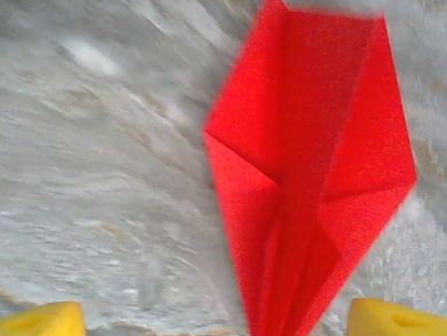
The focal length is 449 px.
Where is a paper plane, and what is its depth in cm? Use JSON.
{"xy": [316, 156], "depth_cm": 21.8}
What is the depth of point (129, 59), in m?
0.245
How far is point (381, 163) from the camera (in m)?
0.248
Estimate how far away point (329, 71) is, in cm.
21.7
